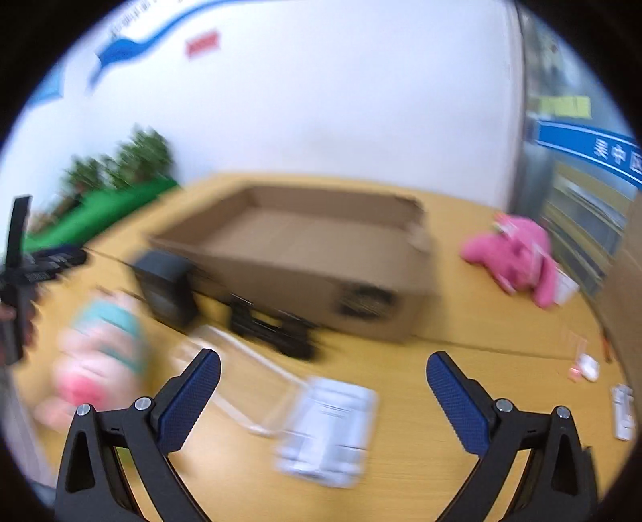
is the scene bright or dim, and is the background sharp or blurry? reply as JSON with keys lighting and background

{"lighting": "bright", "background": "blurry"}

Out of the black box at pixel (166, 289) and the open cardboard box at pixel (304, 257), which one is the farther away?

open cardboard box

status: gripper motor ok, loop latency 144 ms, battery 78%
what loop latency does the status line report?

144 ms

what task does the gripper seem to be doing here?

probably picking up tabletop items, maybe to box them

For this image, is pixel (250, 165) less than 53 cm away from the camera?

no

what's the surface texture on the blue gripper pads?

fine ridges or small bumps

